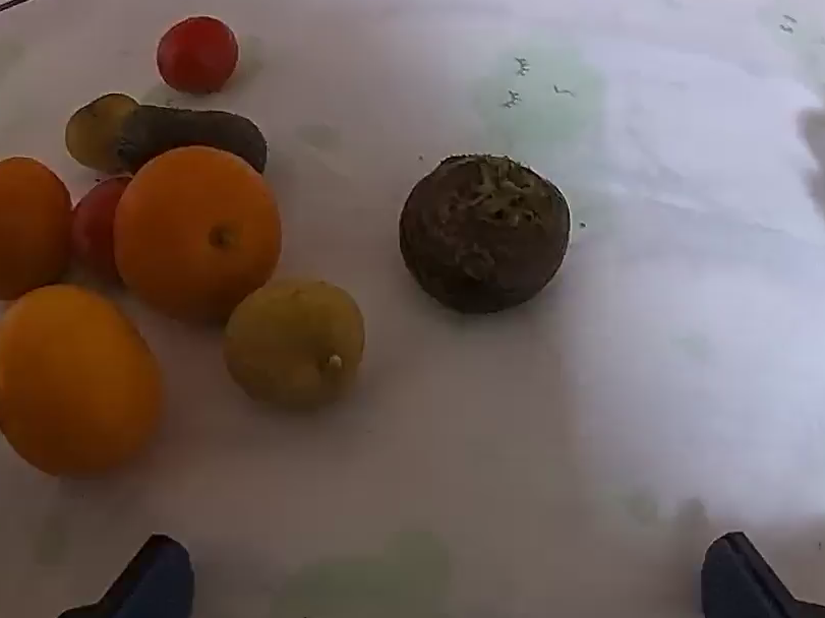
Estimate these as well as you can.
Q1. Would a robot be mistaken if it reported that the red tomato @ (196, 57) appears left of the dark round fruit @ (485, 227) in the camera image?
A1. no

Q2. If a cover slid in from the right edge of the image, would the red tomato @ (196, 57) be hidden after or before the dark round fruit @ (485, 227)?
A2. after

